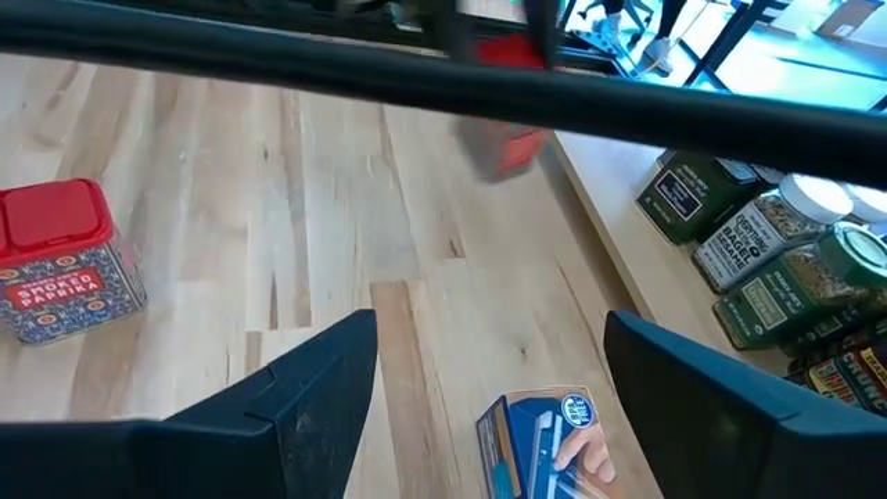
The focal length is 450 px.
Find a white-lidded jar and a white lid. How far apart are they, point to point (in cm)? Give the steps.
White-lidded jar: at (790, 215), depth ≈ 31.7 cm
White lid: at (814, 194), depth ≈ 30.6 cm
Gap across the image ≈ 1.6 cm
Depth gap = 31.7 - 30.6 = 1.1 cm
Straight-line distance = √(gap across the image² + depth gap²) = √(1.6² + 1.1²) = 1.9 cm
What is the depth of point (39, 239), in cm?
21.9
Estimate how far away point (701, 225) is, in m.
0.381
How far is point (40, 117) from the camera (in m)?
0.364
